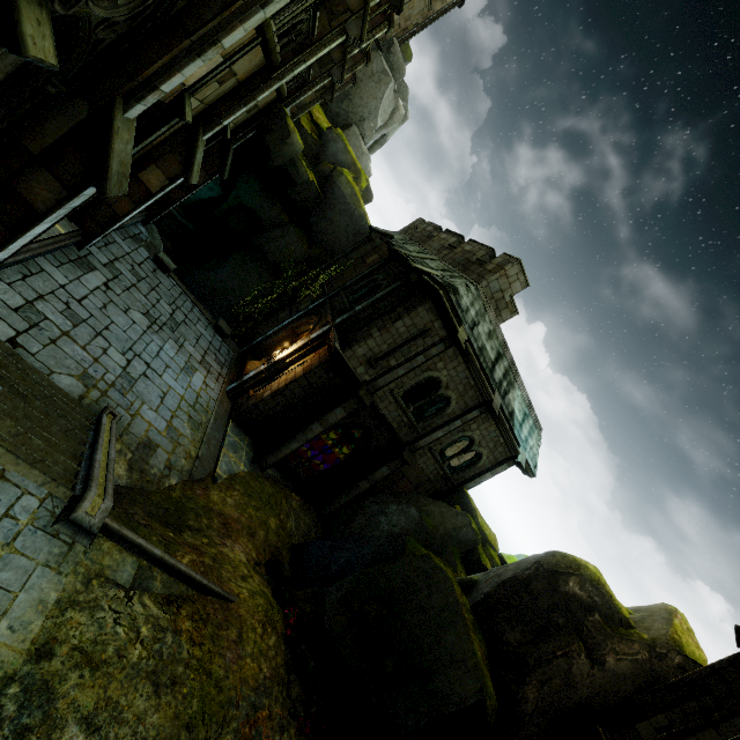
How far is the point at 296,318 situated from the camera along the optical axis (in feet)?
62.3

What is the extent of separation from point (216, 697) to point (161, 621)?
58.4 inches

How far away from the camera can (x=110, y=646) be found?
507 cm

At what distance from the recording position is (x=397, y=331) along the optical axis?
13.9 meters

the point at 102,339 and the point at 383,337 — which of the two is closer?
the point at 102,339

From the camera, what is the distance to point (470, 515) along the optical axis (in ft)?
55.7

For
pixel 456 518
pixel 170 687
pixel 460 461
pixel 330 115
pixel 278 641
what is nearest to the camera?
pixel 170 687

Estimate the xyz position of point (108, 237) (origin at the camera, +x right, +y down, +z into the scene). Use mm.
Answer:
(-10214, -5163, 14430)

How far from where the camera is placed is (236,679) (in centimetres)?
630

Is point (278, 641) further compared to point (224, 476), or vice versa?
point (224, 476)

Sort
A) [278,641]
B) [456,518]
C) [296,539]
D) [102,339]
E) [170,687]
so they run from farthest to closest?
[456,518]
[296,539]
[102,339]
[278,641]
[170,687]

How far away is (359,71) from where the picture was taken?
27.4 metres

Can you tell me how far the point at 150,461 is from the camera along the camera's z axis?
10.4 m

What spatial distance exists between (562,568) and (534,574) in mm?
669

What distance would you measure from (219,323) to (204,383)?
14.7 ft

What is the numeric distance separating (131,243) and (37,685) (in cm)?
1593

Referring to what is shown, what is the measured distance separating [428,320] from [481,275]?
358 centimetres

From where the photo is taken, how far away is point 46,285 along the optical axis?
10445 millimetres

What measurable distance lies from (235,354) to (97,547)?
14.0 meters

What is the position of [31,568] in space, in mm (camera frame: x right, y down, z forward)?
(-4492, 2634, 4914)

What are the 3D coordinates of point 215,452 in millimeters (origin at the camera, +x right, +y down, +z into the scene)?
(-5521, 2957, 13234)

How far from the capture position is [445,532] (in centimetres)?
1502

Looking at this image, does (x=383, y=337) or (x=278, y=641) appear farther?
(x=383, y=337)
